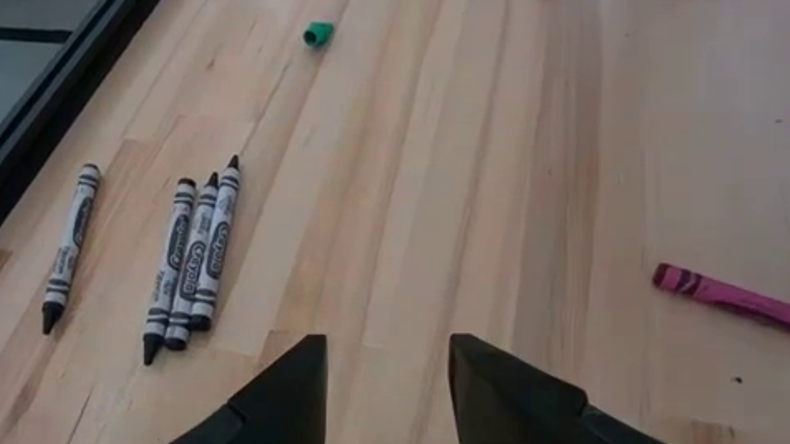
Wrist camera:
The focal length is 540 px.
Question: How far should I advance the hand so its fingertips are level with the grey paper-wrapped crayon located at (204,304)?
Answer: 101 millimetres

Question: Should the TCP slide left or right to align with the grey paper-wrapped crayon located at (204,304)?
Answer: left

